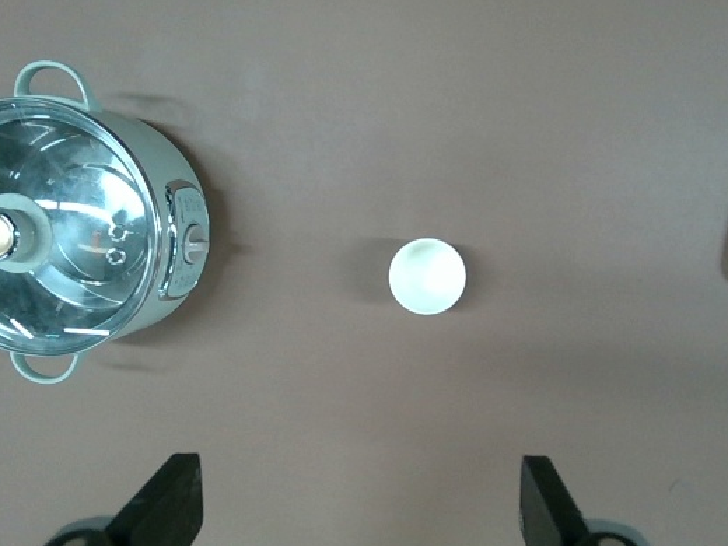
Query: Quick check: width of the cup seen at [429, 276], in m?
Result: Roughly 0.078 metres.
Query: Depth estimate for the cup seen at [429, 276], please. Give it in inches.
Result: Depth: 22.1 inches.
